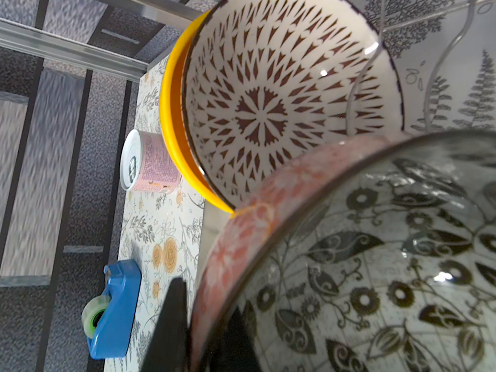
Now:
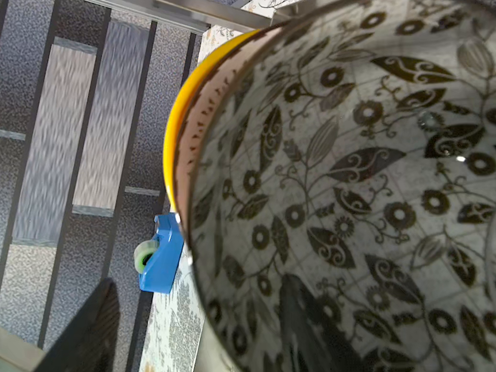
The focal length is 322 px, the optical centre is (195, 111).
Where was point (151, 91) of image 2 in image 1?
[90, 139]
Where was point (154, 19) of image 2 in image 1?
[90, 67]
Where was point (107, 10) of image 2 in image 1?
[39, 60]
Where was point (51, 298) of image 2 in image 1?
out of view
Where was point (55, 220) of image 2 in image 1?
out of view
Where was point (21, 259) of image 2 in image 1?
out of view
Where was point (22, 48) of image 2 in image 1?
out of view
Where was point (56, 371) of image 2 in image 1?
on the gripper
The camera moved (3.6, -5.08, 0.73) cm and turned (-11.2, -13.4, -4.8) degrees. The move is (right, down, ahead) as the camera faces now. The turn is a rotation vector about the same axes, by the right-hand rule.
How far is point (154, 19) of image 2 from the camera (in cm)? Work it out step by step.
In image 1: (90, 67)
Lens distortion: small, but non-square pixels can throw off triangulation
Estimated depth ≈ 65.5 cm
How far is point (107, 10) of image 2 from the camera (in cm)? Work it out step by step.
In image 1: (39, 60)
Lens distortion: small, but non-square pixels can throw off triangulation
Estimated depth ≈ 63.6 cm
